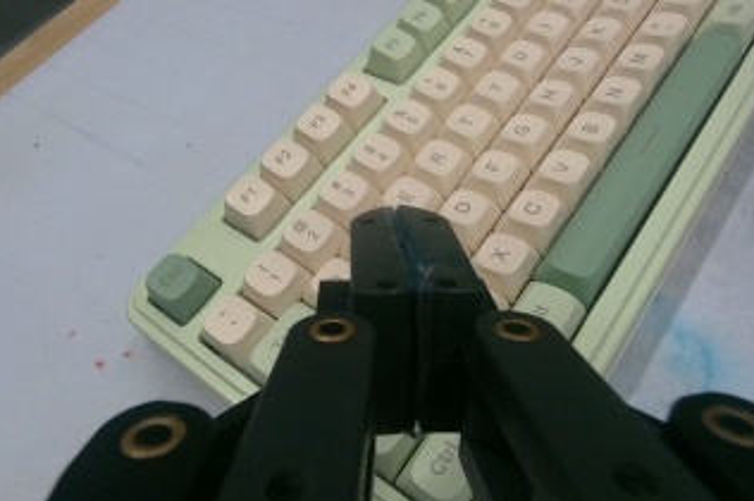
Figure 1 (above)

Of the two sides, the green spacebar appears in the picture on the right.
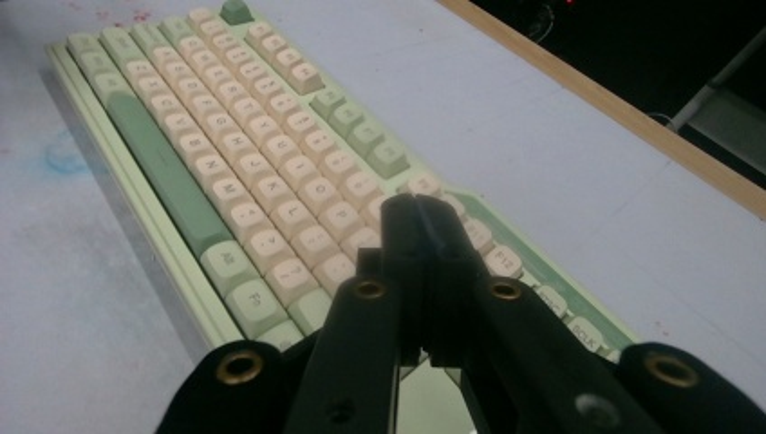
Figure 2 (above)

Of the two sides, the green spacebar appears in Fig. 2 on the left.
